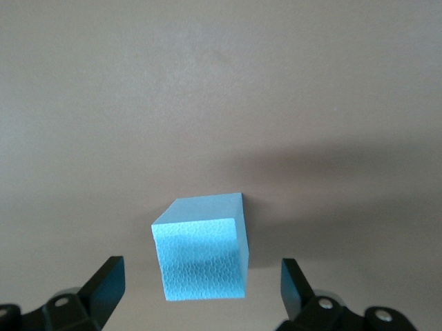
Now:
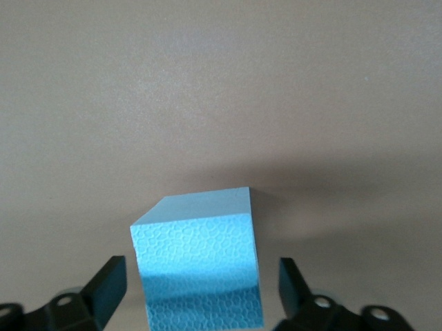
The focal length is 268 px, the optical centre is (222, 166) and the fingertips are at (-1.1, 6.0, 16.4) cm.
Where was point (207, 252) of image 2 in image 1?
[204, 244]
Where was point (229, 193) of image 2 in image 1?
[225, 198]
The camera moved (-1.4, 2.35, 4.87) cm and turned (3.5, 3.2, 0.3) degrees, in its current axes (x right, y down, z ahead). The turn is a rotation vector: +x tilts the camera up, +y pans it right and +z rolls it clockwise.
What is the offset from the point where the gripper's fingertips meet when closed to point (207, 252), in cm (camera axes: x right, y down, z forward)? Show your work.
Match in image 1: (204, 244)
Lens distortion: small
Corrected for the turn = (204, 244) rotated by (-3.5, -3.2, -0.3) degrees = (189, 263)
Parallax in x = 189 − 207 = -18 px
Pixels from centre = 189 − 222 = -33 px
Depth = (focal length × move right − pixels from centre × move ahead) ÷ parallax = (268 × (-1.4) − (-33) × 4.87) ÷ (-18) = (-375.2 − (-160.71)) ÷ (-18) = -214.49 ÷ (-18) = 11.9 cm
Right of the camera = (x − centre x) × depth ÷ focal length = (207 − 222) × 11.9 ÷ 268 = -0.7 cm
Down from the camera = (y − centre y) × depth ÷ focal length = (252 − 166) × 11.9 ÷ 268 = 3.8 cm
Offset = (right, down, depth) − fingertips = (-0.7, 3.8, 11.9) − (-1.1, 6.0, 16.4) = (0.4, -2.2, -4.5) cm
Between the fingers? no
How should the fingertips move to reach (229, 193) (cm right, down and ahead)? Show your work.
Match in image 1: (225, 198)
Lens distortion: small
Corrected for the turn = (225, 198) rotated by (-3.5, -3.2, -0.3) degrees = (210, 215)
Parallax in y = 215 − 193 = 22 px
Pixels from centre = 215 − 166 = 49 px
Depth = (focal length × move down − pixels from centre × move ahead) ÷ parallax = (268 × 2.35 − 49 × 4.87) ÷ 22 = (629.8 − 238.63) ÷ 22 = 391.17 ÷ 22 = 17.8 cm
Right of the camera = (x − centre x) × depth ÷ focal length = (229 − 222) × 17.8 ÷ 268 = 0.5 cm
Down from the camera = (y − centre y) × depth ÷ focal length = (193 − 166) × 17.8 ÷ 268 = 1.8 cm
Offset = (right, down, depth) − fingertips = (0.5, 1.8, 17.8) − (-1.1, 6.0, 16.4) = (1.6, -4.2, 1.4) cm
Between the fingers? no
